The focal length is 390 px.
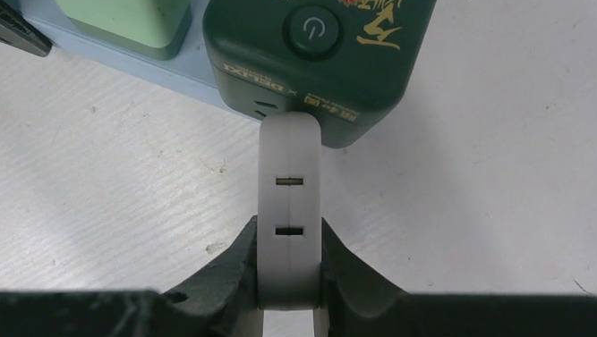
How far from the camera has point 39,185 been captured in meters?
0.20

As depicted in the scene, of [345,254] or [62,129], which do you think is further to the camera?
[62,129]

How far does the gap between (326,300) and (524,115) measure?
0.493 ft

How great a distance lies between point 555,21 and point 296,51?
0.493ft

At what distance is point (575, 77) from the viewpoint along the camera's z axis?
187mm

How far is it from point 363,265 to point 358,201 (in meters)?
0.10

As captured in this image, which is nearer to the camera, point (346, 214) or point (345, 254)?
point (345, 254)

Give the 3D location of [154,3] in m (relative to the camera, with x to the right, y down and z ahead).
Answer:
(-0.046, -0.053, 0.121)

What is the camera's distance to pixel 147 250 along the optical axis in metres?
0.20

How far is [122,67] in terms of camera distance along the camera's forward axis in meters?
0.17

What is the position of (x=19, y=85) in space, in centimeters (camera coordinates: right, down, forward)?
(-14.2, -4.2, 19.0)

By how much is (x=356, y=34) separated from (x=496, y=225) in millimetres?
143

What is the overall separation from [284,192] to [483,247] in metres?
0.14

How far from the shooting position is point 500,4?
0.598 ft

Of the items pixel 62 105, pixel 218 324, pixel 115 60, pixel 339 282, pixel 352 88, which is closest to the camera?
pixel 218 324

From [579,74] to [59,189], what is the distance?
0.881 ft

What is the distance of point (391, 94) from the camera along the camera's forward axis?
0.349 ft

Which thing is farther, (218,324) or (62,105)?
(62,105)

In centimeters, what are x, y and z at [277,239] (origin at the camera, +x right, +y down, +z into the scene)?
(-0.6, 2.0, 10.8)

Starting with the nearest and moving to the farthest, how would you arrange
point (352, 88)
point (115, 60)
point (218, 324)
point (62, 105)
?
point (218, 324)
point (352, 88)
point (115, 60)
point (62, 105)

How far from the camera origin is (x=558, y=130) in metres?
0.19

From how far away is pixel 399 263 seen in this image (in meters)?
0.20

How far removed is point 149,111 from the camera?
0.628 feet
